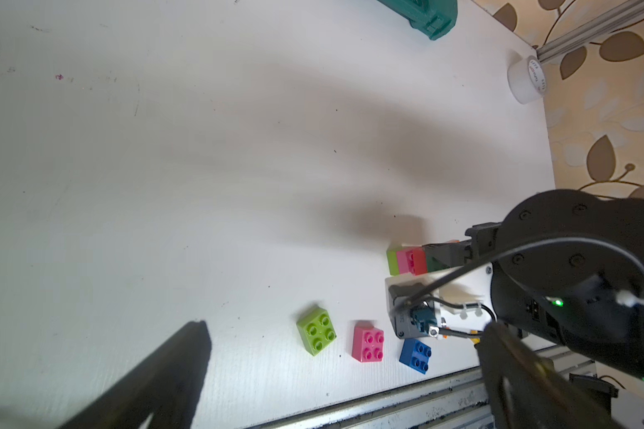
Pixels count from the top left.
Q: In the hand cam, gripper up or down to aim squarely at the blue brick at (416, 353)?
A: down
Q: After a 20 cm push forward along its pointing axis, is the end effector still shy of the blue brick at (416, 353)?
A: no
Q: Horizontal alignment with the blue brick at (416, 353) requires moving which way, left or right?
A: right
